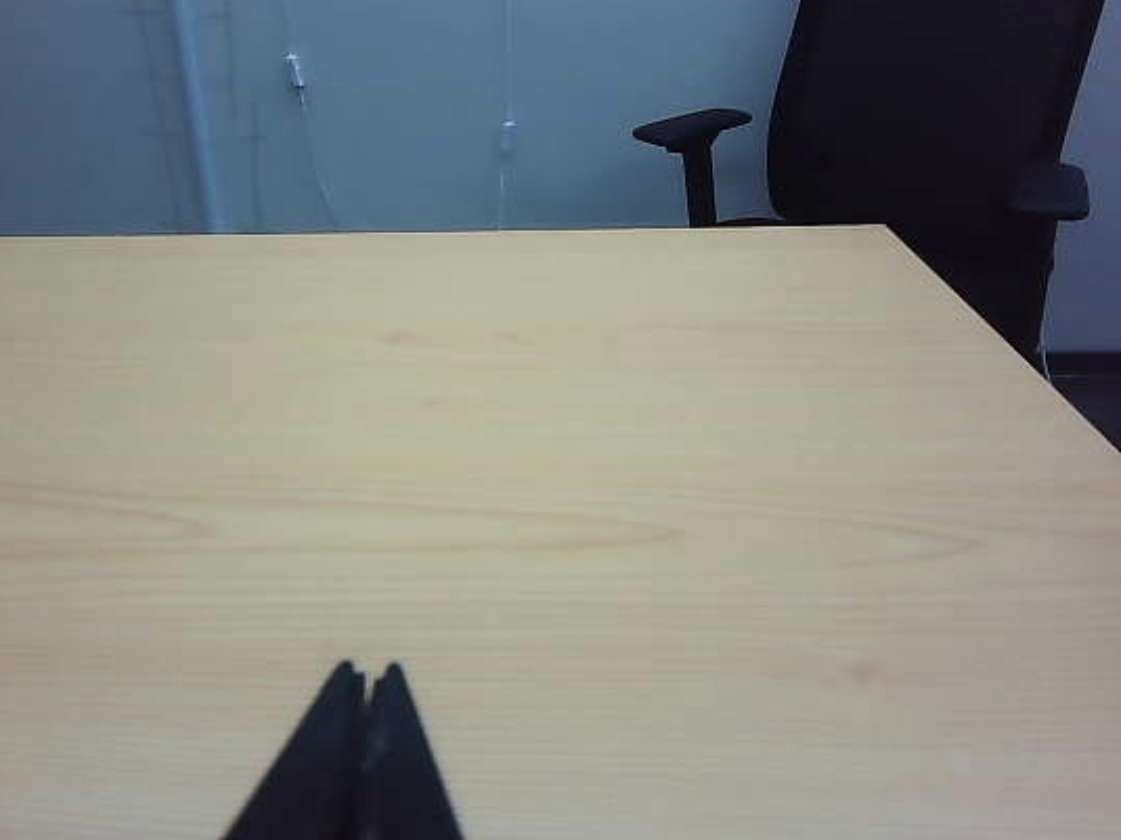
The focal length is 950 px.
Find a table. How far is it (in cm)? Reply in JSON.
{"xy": [411, 466], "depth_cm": 44.1}
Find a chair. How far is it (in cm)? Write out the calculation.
Location: (943, 68)
Edge pixels: (785, 67), (1074, 100)
Apparent span = √((1074 - 785)² + (100 - 67)²) = 291 px
Actual span ≈ 43.9 cm
Distance = focal length · actual span / apparent span = 950 · 43.9 / 291 = 143.3 cm
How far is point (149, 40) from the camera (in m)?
1.823
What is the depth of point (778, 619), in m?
0.343
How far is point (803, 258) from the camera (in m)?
0.664
